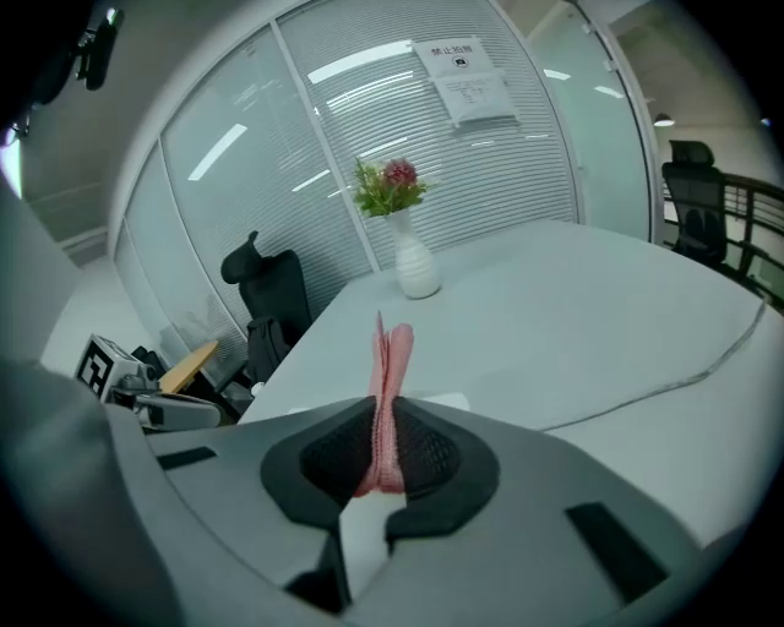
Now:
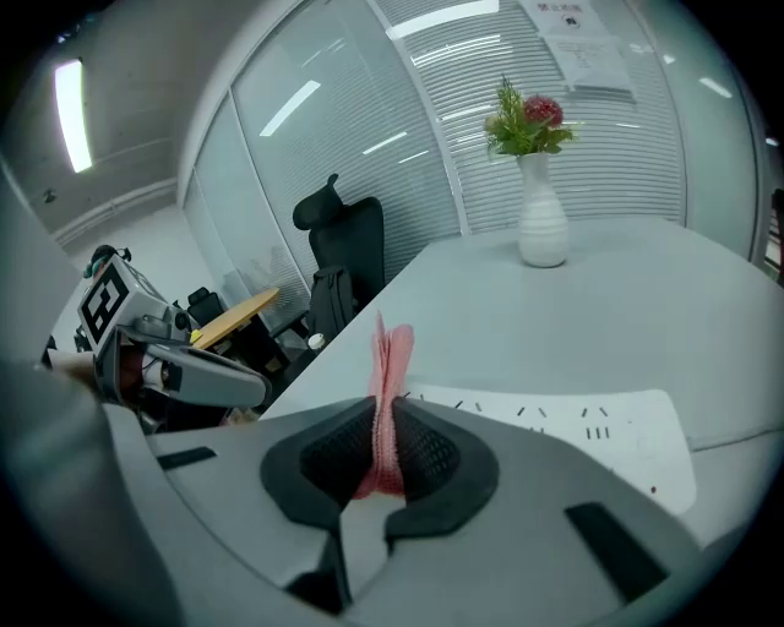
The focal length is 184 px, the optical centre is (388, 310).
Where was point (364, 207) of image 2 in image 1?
[284, 259]
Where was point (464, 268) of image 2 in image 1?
[365, 308]
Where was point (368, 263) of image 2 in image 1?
[294, 309]
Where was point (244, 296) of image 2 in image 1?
[183, 353]
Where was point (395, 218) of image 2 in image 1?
[314, 264]
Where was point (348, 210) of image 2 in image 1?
[270, 262]
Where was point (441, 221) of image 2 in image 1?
[354, 262]
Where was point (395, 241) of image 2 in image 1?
[317, 285]
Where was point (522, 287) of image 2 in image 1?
[398, 320]
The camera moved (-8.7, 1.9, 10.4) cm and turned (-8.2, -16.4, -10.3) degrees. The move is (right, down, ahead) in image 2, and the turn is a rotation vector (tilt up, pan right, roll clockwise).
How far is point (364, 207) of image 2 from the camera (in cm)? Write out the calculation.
Same point in image 1: (284, 259)
Lens distortion: too large to triangulate
Estimated depth ~ 69.4 cm
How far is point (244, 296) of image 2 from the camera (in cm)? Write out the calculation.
Same point in image 1: (183, 353)
Lens distortion: too large to triangulate
Estimated depth ~ 202.2 cm
